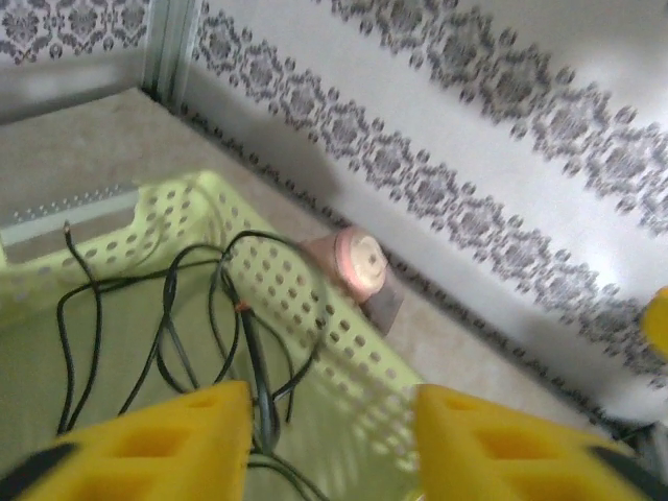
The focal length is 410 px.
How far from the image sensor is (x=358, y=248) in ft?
1.030

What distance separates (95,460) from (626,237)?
1.506 feet

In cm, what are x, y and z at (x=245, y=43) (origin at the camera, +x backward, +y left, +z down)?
(-46.2, 9.2, -23.8)

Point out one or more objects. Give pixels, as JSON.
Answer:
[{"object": "black cable", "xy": [256, 355]}]

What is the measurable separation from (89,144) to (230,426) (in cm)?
40.3

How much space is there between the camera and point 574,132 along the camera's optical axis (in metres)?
0.363

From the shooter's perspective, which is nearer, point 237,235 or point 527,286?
point 237,235

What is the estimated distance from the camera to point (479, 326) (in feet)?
1.674

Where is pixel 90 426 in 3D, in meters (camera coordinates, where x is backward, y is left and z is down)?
(-0.242, 0.141, 0.103)

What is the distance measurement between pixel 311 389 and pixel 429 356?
135mm

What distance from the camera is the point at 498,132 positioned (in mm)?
391

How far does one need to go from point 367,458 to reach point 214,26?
1.549 ft

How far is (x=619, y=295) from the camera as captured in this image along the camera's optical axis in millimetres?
417

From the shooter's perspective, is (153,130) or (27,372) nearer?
(27,372)

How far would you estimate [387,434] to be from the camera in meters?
0.298

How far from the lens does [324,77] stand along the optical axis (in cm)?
44.2

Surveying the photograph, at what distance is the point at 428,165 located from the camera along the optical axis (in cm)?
43.9

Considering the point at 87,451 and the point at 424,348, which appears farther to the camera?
the point at 424,348
